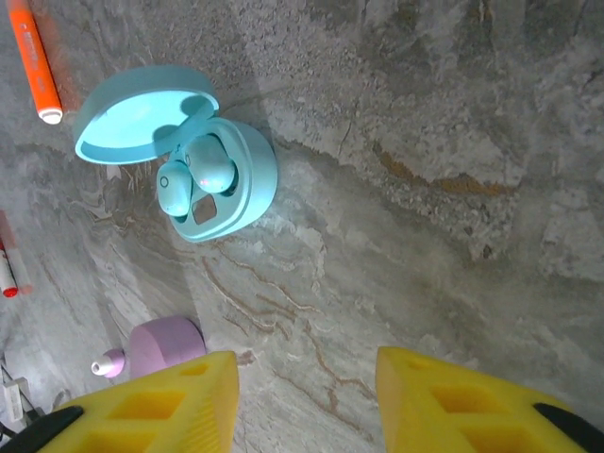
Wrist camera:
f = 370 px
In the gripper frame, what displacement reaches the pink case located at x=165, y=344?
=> 64 mm to the left, then 49 mm down, then 60 mm forward
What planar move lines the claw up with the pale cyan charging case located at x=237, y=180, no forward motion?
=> 24 mm to the left, then 32 mm up
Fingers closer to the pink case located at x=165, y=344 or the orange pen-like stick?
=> the pink case
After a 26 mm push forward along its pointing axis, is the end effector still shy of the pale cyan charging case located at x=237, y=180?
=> yes
